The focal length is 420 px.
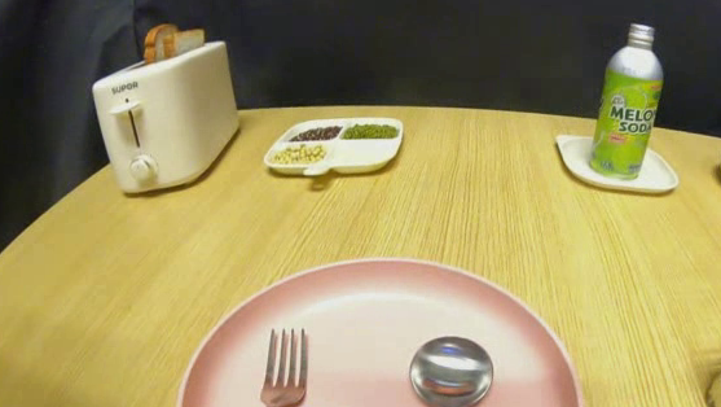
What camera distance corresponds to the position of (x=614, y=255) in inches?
11.31

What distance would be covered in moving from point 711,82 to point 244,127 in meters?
0.814

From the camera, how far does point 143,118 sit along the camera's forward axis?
1.351 ft

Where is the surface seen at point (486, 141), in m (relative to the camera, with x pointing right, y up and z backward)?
(0.156, 0.093, -0.521)

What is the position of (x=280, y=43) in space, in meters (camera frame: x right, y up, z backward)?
(-0.178, 0.367, -0.795)

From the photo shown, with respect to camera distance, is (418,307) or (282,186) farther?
(282,186)

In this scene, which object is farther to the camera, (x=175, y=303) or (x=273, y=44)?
(x=273, y=44)

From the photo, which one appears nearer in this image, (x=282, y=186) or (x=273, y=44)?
(x=282, y=186)

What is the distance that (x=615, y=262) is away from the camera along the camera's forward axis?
0.920 ft

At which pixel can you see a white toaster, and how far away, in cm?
(166, 114), 41.9 cm

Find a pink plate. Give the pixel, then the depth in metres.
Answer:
[355, 313], 0.255 metres

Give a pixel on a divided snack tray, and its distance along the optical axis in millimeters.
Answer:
(335, 147), 490 millimeters

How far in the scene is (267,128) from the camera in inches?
24.93

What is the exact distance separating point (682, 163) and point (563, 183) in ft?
0.685

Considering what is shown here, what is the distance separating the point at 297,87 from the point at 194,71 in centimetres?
41.1

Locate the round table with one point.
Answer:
(71,349)

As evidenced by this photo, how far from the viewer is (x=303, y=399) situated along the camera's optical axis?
20.2 centimetres

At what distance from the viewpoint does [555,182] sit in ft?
1.345

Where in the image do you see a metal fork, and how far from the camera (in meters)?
[280, 381], 0.211 meters

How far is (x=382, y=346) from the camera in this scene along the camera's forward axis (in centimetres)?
23.0

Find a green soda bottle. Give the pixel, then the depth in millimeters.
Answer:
(629, 104), 349 millimeters

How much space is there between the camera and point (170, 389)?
0.217m

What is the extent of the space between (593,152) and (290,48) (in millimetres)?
622
